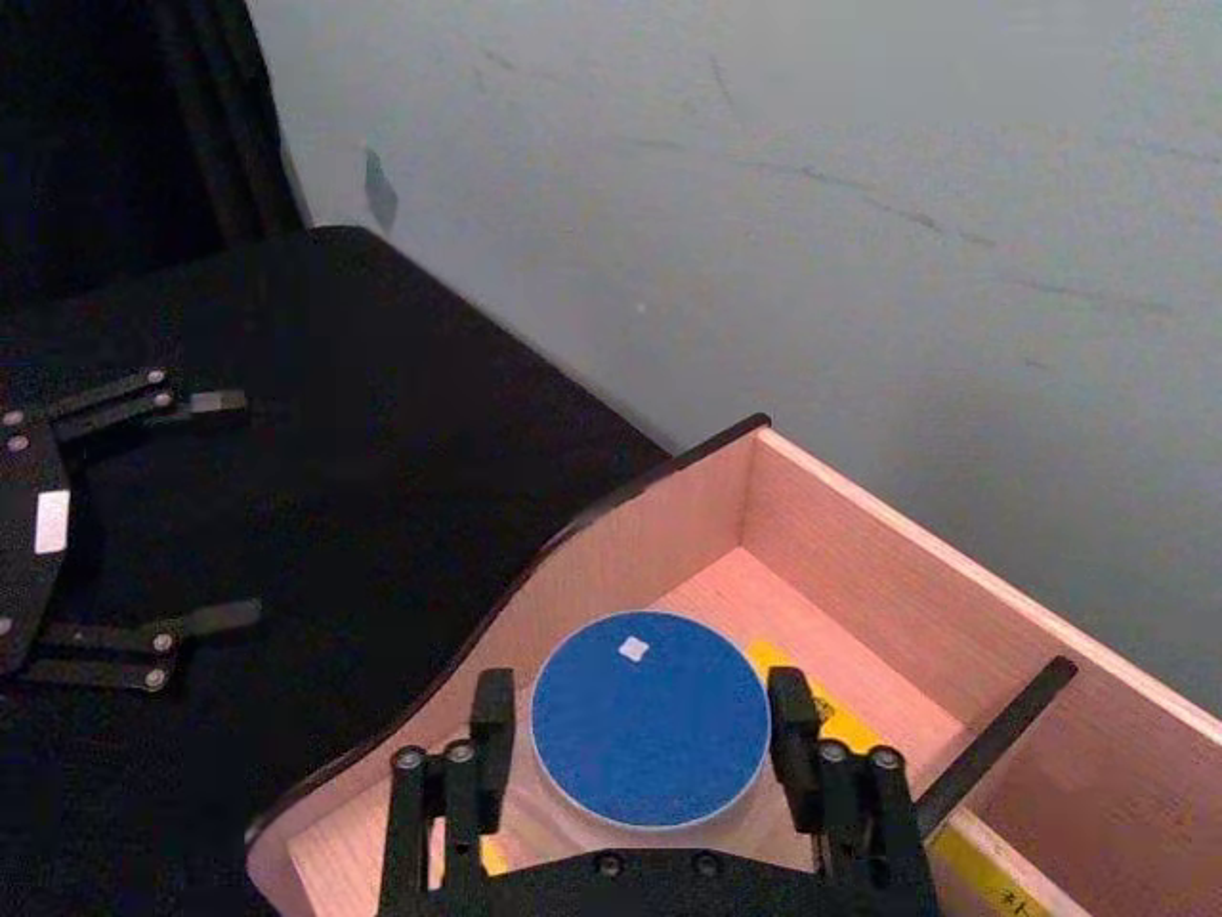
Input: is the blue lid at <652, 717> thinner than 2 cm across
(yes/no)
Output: no
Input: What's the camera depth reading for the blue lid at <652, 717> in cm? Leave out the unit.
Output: 14.3
